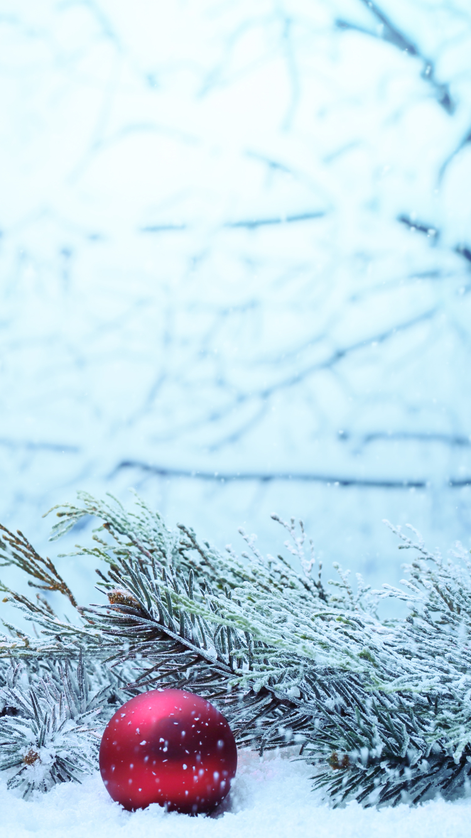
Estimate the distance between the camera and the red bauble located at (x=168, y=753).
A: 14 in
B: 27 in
A
